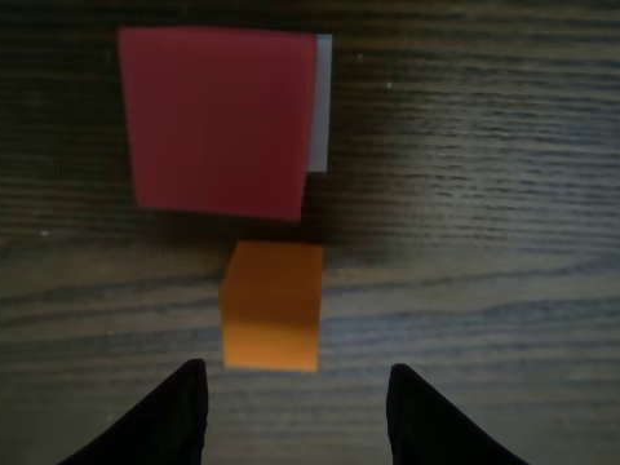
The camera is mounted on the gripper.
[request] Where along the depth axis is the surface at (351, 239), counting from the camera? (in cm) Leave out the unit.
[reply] 12
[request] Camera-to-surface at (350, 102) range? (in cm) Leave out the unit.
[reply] 11
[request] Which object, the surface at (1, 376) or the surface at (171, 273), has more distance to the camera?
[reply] surface at (1, 376)
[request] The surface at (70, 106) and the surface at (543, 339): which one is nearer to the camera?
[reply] surface at (70, 106)
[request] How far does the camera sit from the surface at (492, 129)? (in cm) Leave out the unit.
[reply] 11
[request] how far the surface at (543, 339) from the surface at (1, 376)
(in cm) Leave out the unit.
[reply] 20
